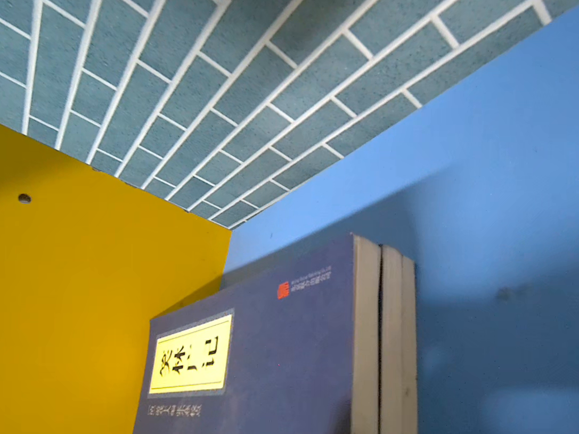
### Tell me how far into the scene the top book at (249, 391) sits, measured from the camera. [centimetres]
14.0 centimetres

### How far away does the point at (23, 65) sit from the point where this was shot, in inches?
18.5 inches

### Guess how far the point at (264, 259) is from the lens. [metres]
0.243 metres

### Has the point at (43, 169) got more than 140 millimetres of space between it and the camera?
Yes

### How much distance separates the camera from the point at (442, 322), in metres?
0.116 metres

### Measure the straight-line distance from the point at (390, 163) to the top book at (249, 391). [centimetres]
11.4 centimetres

